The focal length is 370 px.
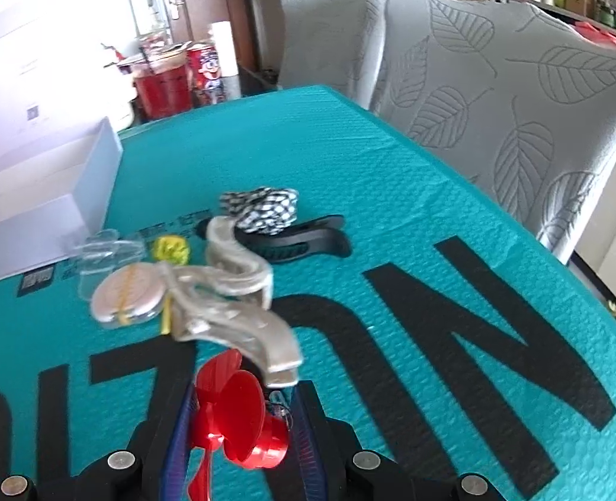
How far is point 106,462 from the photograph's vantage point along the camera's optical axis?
0.063 meters

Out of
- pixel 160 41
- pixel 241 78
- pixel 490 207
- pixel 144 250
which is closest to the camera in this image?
pixel 144 250

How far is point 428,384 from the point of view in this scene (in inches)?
6.75

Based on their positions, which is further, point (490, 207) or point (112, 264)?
point (490, 207)

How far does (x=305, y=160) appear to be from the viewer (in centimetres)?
36.0

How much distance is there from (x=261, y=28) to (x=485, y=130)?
363.6 cm

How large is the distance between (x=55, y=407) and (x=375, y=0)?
2.694ft

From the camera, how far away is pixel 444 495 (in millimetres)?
69

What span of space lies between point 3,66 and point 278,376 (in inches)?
22.66

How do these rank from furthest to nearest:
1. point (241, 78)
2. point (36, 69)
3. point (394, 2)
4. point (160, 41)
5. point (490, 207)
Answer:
point (160, 41), point (241, 78), point (394, 2), point (36, 69), point (490, 207)

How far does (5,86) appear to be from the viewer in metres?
0.352

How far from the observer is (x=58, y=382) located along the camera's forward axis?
6.76 inches

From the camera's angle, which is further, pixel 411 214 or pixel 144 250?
pixel 411 214

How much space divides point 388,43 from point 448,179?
14.05 inches

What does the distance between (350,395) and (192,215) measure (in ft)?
0.660

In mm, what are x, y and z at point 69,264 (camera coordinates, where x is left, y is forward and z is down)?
(196, 257, 7)

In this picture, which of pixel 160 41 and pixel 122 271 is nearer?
pixel 122 271

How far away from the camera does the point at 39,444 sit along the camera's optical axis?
139mm

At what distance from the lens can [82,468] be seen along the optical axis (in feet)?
0.437

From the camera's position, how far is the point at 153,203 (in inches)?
12.57

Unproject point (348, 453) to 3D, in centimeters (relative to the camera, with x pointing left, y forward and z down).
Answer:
(-1.2, 8.0, 4.9)

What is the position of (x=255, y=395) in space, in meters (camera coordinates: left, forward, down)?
(0.013, 0.088, 0.037)

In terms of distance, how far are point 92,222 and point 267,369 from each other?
21.9 centimetres
